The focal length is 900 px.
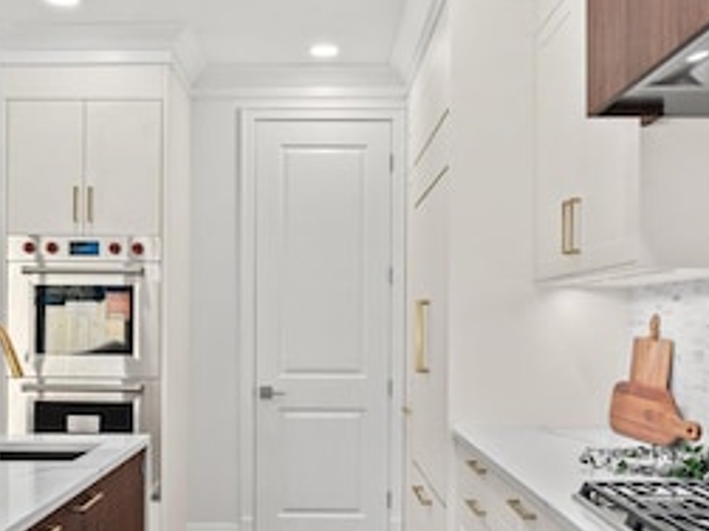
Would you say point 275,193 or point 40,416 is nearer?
point 40,416

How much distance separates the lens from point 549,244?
3.01 meters

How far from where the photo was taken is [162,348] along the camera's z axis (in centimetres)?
419

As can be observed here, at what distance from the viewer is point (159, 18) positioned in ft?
13.7

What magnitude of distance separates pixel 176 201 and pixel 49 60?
89 centimetres

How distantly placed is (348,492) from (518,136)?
2378 millimetres

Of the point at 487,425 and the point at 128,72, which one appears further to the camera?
the point at 128,72

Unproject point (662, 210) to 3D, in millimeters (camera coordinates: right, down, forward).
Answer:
(720, -125, 2145)

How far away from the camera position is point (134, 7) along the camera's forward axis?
403cm

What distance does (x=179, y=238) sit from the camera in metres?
4.44

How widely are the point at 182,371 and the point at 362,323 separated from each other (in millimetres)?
1006

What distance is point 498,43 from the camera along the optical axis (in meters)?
3.28

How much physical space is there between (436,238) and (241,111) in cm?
181

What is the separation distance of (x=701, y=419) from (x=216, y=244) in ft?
9.59

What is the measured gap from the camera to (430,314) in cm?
363

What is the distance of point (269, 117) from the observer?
4.94 m

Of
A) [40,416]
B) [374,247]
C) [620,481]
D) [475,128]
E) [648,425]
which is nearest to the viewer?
[620,481]

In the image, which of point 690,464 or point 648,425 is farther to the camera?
point 648,425

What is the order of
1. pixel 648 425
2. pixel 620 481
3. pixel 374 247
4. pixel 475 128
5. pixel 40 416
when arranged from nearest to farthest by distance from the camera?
pixel 620 481 < pixel 648 425 < pixel 475 128 < pixel 40 416 < pixel 374 247

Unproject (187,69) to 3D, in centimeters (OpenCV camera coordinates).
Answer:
(-86, -100, 466)

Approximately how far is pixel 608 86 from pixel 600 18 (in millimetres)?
176

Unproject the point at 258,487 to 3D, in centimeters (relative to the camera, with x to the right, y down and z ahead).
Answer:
(-52, 121, 480)

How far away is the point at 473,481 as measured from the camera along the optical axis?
2.85 m
